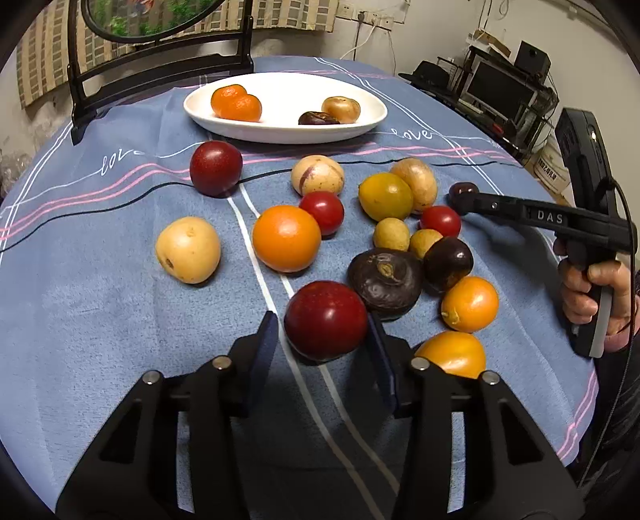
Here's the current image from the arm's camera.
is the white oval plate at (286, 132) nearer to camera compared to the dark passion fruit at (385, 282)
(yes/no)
no

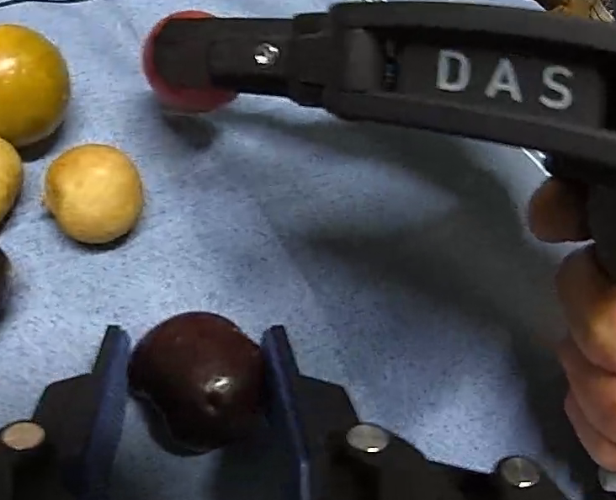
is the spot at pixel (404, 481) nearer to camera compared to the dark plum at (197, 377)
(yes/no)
yes

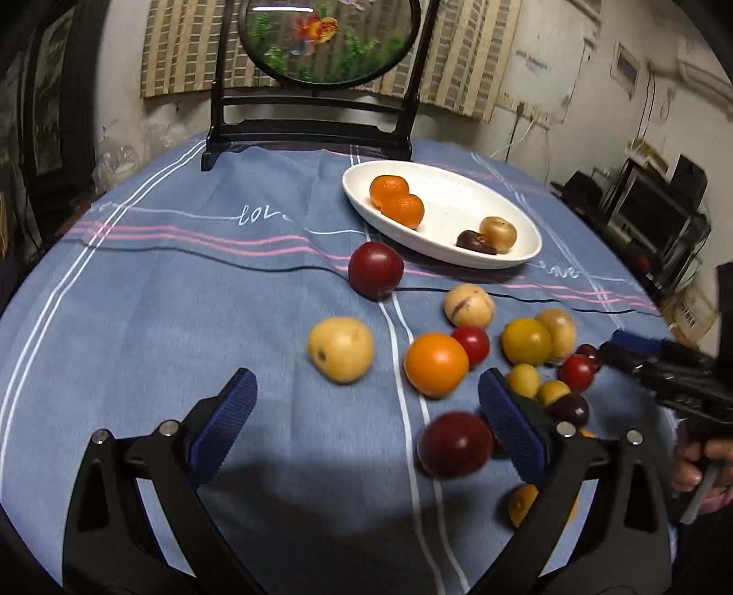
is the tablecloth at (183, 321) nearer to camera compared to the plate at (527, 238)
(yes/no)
yes

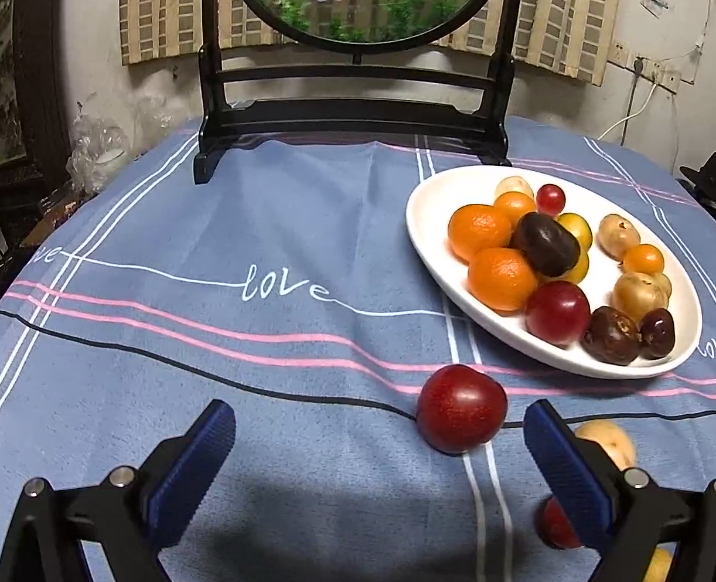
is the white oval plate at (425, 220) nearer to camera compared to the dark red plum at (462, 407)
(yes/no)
no

